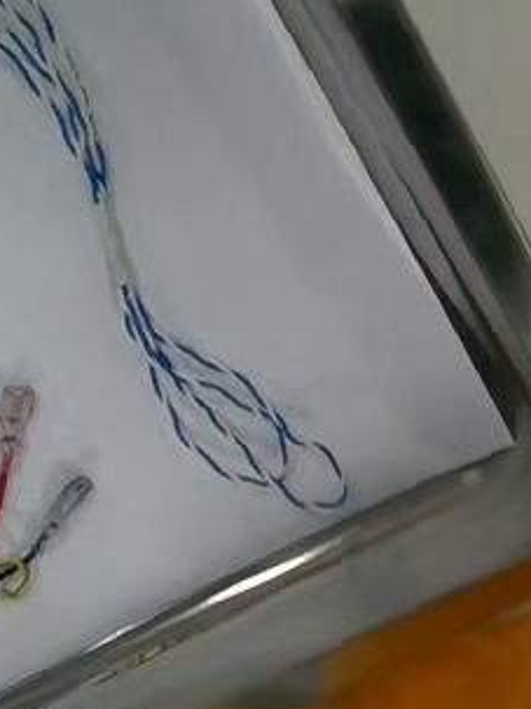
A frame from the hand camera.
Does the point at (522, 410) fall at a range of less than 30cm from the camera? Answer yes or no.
yes
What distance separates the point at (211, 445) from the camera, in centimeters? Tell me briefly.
The point at (211, 445) has a depth from the camera of 23.9cm.
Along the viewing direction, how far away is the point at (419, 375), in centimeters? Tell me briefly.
In this image, the depth of the point at (419, 375) is roughly 22.6cm.
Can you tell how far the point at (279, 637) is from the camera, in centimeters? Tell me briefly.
Measured from the camera, the point at (279, 637) is 23.2cm away.
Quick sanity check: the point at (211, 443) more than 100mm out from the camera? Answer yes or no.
yes
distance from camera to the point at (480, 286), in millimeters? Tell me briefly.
From the viewpoint of this photo, the point at (480, 286) is 190mm away.
